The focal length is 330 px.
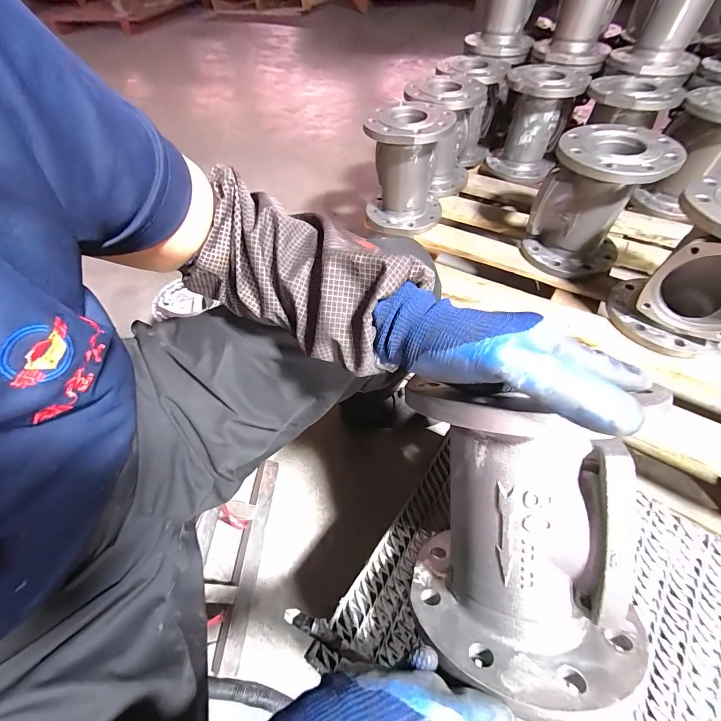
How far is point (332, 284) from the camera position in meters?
0.231

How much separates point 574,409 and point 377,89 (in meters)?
2.208

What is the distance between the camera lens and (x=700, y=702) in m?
0.324

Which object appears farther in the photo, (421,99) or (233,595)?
(421,99)

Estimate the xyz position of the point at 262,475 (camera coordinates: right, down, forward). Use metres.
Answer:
(-0.188, 0.221, 0.640)

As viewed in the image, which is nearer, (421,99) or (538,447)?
(538,447)

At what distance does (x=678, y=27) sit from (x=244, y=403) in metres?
1.331

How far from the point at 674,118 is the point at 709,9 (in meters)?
0.318

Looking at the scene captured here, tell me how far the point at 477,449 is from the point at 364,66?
8.247 ft

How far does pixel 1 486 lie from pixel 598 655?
1.331 feet

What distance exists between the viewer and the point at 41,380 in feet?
0.529

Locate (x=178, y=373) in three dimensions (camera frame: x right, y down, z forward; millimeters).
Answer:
(-181, 14, 333)

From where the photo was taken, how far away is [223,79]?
1973 millimetres

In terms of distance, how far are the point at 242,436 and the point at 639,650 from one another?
384mm

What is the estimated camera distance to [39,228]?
16.0 cm

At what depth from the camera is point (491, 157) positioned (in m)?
0.996

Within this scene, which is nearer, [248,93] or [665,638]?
[665,638]

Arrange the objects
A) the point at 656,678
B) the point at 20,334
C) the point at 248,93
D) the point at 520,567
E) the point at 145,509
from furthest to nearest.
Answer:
the point at 248,93 → the point at 656,678 → the point at 145,509 → the point at 520,567 → the point at 20,334

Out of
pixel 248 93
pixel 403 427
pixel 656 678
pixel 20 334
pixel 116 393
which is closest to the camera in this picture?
pixel 20 334

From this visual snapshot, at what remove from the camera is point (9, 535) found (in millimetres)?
177

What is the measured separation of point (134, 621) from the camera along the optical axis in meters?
0.289

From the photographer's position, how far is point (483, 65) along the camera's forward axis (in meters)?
0.874

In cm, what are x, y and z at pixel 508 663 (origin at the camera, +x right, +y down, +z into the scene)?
(11.2, 23.0, 25.1)
